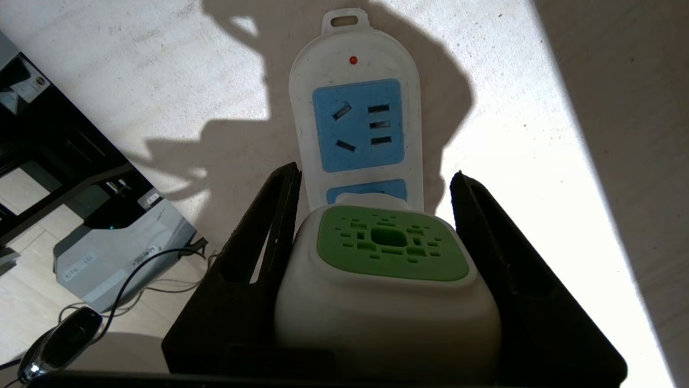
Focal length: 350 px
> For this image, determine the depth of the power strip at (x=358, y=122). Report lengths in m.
0.151 m.
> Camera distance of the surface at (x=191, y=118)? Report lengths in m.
0.176 m.
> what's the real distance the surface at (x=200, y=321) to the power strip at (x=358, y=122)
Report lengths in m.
0.104 m.
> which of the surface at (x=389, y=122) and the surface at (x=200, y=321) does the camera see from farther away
The surface at (x=389, y=122).
